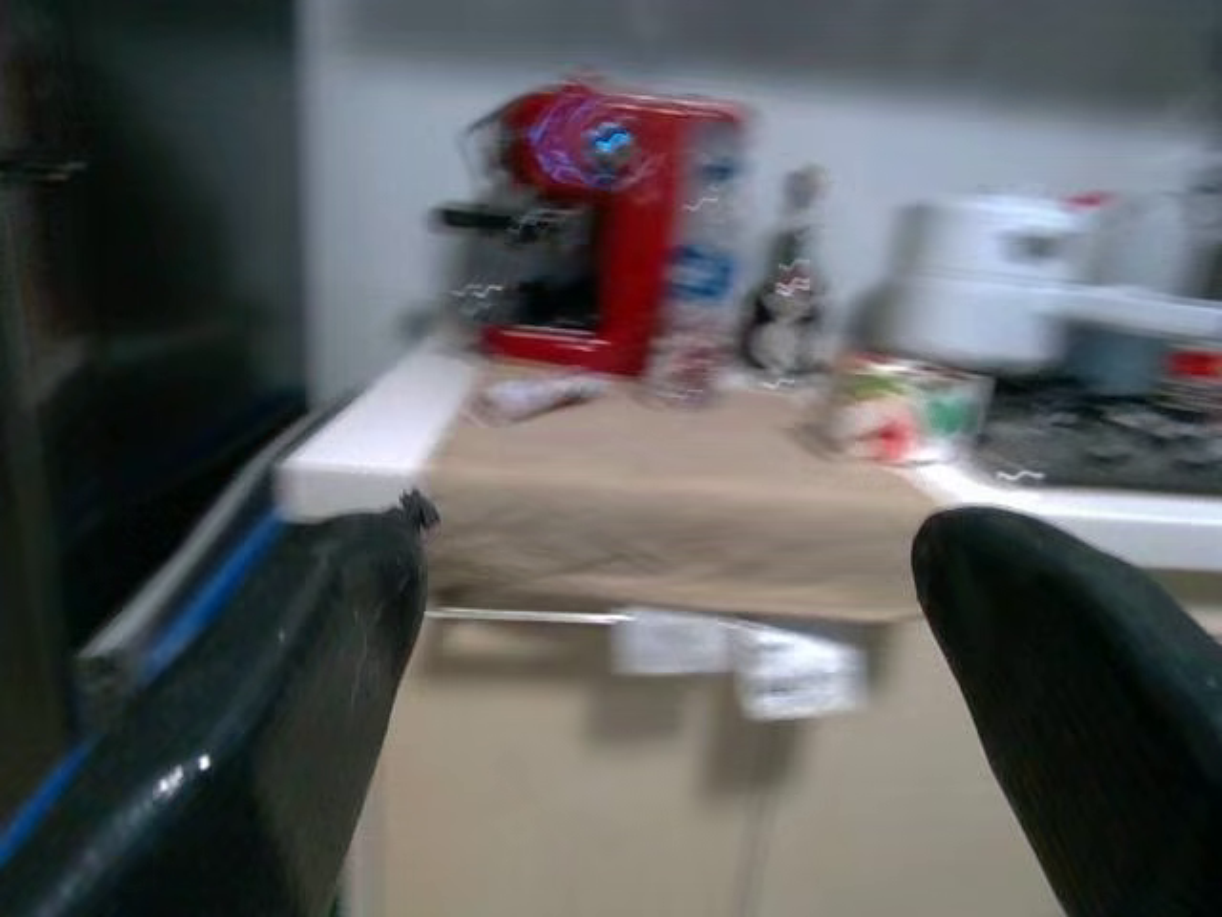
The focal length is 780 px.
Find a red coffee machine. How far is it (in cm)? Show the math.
Pixel: (583, 157)
Opposite edges: (517, 355), (621, 92)
Span in the image = sqrt((621 - 517)**2 + (355 - 92)**2) = 283 px
True span ~ 27.1 cm
Distance = focal length * true span / span in the image = 780 * 27.1 / 283 = 74.7 cm
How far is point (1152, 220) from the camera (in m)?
0.86
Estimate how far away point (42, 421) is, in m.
0.42
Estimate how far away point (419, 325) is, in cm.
95.9
